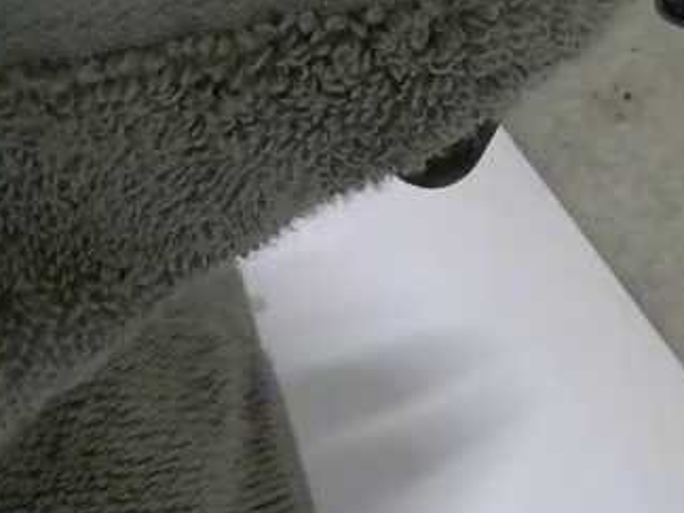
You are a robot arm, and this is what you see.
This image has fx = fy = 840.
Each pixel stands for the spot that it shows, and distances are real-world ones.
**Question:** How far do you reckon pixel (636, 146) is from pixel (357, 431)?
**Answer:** 12.9 inches

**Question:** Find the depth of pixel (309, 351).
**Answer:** 11.4 inches

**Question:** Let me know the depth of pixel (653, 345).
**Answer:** 19.6 inches

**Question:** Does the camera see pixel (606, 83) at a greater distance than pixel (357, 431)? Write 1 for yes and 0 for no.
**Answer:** 1

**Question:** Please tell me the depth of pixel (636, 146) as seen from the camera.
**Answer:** 20.4 inches

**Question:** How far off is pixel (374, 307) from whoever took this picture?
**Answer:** 12.9 inches

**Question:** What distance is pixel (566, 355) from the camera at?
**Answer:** 16.1 inches

